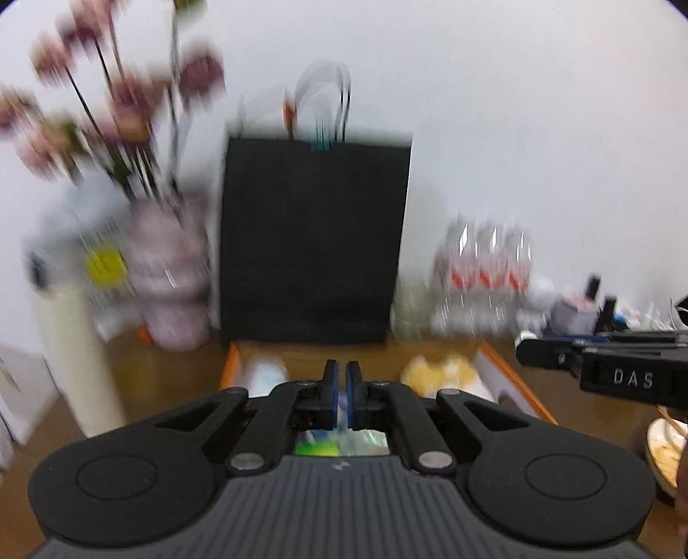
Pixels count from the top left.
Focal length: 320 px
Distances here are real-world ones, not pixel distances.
Point [75, 266] and point [127, 295] are 11.4 centimeters apart.
The camera sees point [163, 95] at a depth of 26.9 centimeters.
In this image, the depth of point [75, 266] is roughly 40.7 centimeters.
Along the camera's viewing axis, point [577, 190] is 53.4 centimeters out.
Of point [262, 108] and point [506, 124], the one farther from the camera is point [506, 124].
The distance of point [385, 173] from point [163, 95] is about 29.4 centimeters.
The camera is separated from point [127, 295] by 47.5 centimeters.
